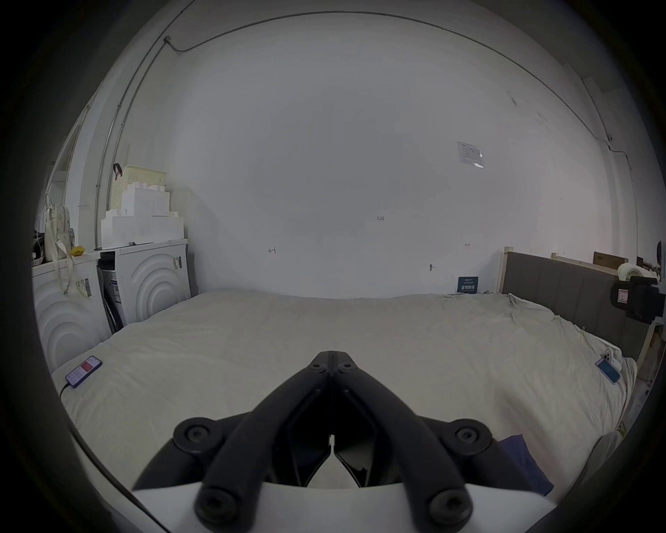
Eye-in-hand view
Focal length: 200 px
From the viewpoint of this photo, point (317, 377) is 8.2 cm away.
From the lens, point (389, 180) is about 106.4 cm away.
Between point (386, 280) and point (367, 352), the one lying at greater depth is point (386, 280).
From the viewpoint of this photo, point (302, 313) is 88.1 cm away.
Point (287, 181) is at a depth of 108.8 cm.
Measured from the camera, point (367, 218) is 110.8 cm away.
